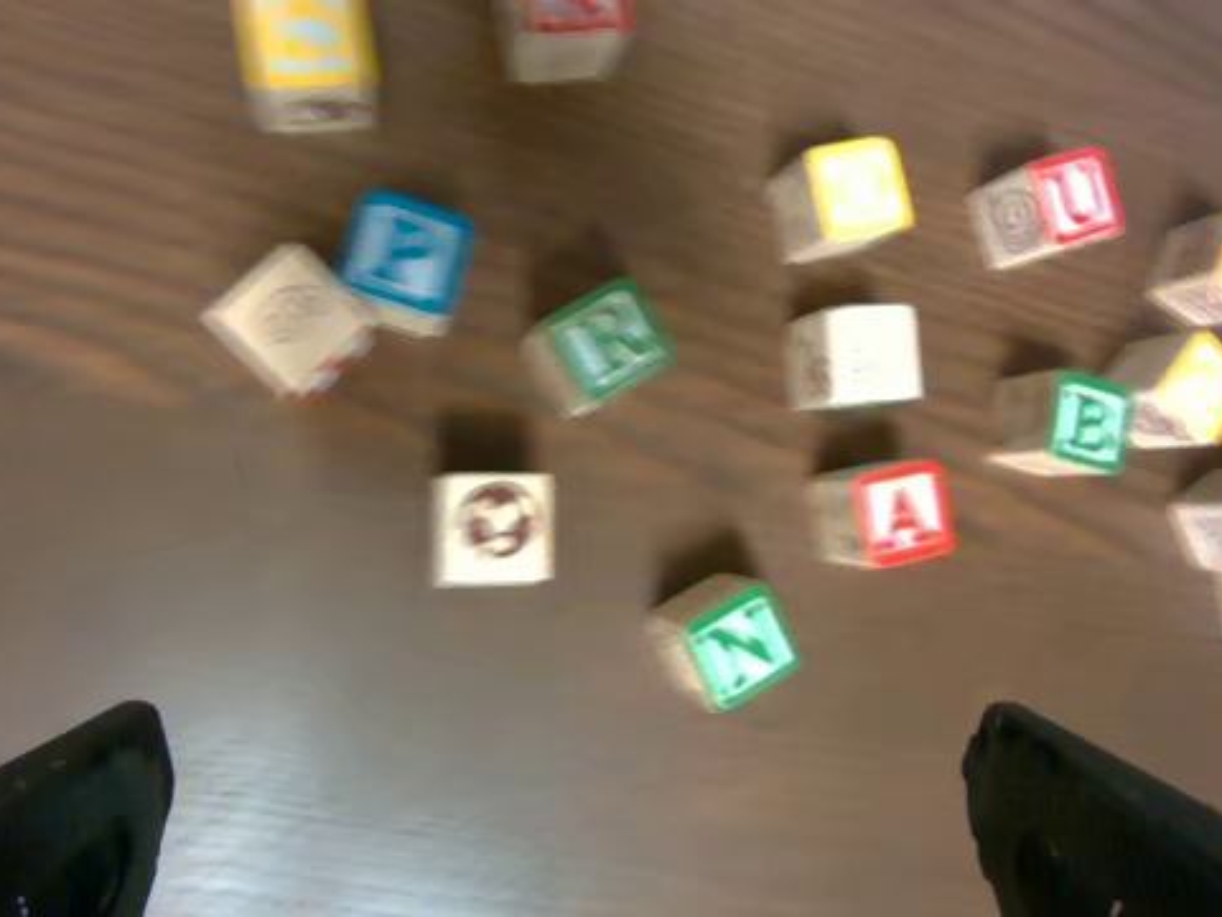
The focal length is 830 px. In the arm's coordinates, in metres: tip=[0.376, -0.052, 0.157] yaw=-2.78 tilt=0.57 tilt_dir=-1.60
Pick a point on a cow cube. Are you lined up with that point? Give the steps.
Cow cube: at (1179, 370)
Spot straight below the gripper: (427, 603)
Error right in the picture ≈ 0.253 m
Error up in the picture ≈ 0.081 m
Picture right, in the arm's axes = (cos(yaw), sin(yaw)) = (cos(-2.78), sin(-2.78)) = (-0.935, -0.354)
Picture up, in the arm's axes = (-sin(yaw), cos(yaw)) = (0.354, -0.935)
Move = error right * picture right + error up * picture up = 0.253 * (-0.935, -0.354) + 0.081 * (0.354, -0.935) = (-0.208, -0.165) m
Goal = tip + move = (0.376, -0.052) + (-0.208, -0.165) = (0.168, -0.217) m
Distance to move = sqrt((-0.208)^2 + (-0.165)^2) = 0.265 m
Lined up (within 0.02 m)? 0.265 >= 0.02, so no
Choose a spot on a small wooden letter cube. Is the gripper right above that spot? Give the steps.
Small wooden letter cube: at (291, 322)
Spot straight below the gripper: (427, 603)
Error right in the picture ≈ -0.041 m
Error up in the picture ≈ 0.079 m
Picture right, in the arm's axes = (cos(yaw), sin(yaw)) = (cos(-2.78), sin(-2.78)) = (-0.935, -0.354)
Picture up, in the arm's axes = (-sin(yaw), cos(yaw)) = (0.354, -0.935)
Move = error right * picture right + error up * picture up = -0.041 * (-0.935, -0.354) + 0.079 * (0.354, -0.935) = (0.066, -0.059) m
Goal = tip + move = (0.376, -0.052) + (0.066, -0.059) = (0.442, -0.111) m
Distance to move = sqrt(0.066^2 + (-0.059)^2) = 0.089 m
Lined up (within 0.02 m)? 0.089 >= 0.02, so no
